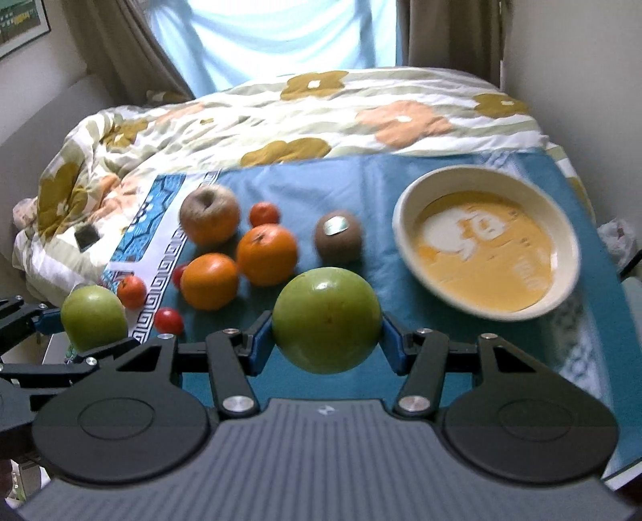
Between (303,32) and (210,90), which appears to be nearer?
(303,32)

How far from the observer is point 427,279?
0.232m

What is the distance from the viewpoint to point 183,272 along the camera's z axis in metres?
0.270

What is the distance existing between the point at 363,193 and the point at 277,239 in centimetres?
14.0

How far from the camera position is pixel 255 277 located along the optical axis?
0.272 metres

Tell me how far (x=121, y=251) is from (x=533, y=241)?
52.6cm

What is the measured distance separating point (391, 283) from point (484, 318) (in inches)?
3.68

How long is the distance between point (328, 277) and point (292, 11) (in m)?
1.598

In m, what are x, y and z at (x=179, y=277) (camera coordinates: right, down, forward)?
(-0.152, 0.033, 0.287)

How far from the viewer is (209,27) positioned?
47.10 inches

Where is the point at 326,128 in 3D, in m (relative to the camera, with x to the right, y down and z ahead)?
(0.006, -0.343, 0.832)

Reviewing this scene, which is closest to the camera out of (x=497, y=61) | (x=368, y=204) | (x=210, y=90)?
(x=368, y=204)

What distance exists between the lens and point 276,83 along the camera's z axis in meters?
1.148

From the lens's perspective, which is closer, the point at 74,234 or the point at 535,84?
the point at 74,234

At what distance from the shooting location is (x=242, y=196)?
39.5 cm

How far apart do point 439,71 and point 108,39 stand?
174.4 cm

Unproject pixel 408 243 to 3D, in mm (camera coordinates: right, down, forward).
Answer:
(76, -2, 266)

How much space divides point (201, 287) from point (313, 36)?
151.5 cm

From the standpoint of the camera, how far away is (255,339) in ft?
0.341

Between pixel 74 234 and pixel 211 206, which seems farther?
pixel 74 234

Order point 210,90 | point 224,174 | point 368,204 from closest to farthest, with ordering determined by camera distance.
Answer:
1. point 368,204
2. point 224,174
3. point 210,90

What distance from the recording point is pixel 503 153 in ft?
1.228

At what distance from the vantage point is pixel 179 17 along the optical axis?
3.664 feet
